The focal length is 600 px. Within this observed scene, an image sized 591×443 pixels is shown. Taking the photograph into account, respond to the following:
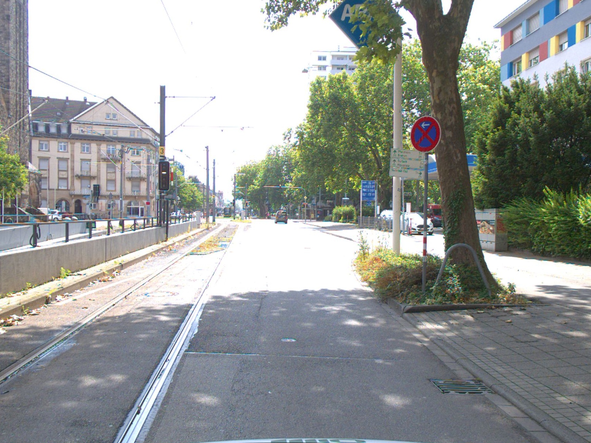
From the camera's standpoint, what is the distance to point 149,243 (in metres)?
23.1

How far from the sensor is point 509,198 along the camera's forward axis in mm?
25110

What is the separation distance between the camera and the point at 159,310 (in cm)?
909

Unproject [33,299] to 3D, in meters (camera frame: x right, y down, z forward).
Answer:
(-4.06, 1.16, 9.20)

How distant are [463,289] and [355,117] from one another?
190 ft

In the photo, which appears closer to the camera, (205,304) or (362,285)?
(205,304)

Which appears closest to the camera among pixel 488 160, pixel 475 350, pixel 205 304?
pixel 475 350

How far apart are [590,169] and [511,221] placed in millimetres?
4115

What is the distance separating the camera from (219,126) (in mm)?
28233

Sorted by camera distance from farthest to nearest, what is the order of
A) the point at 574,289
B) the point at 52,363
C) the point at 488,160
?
the point at 488,160, the point at 574,289, the point at 52,363

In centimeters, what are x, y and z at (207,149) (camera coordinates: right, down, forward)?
(-859, -667, 5793)

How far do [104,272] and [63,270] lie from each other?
9.57ft

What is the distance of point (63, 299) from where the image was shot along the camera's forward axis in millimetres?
10160

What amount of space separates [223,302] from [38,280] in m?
3.54

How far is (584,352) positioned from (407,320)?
2.76 metres

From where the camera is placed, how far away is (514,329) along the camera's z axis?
7.87 m

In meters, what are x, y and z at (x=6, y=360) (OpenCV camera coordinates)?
(-2.96, 1.36, 6.07)

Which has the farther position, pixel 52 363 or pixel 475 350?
pixel 475 350

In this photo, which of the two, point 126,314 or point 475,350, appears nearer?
point 475,350

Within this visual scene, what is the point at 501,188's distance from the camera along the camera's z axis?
23.3 meters

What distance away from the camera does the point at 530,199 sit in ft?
69.4

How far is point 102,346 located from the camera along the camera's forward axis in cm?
676

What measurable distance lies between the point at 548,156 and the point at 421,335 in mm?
15280
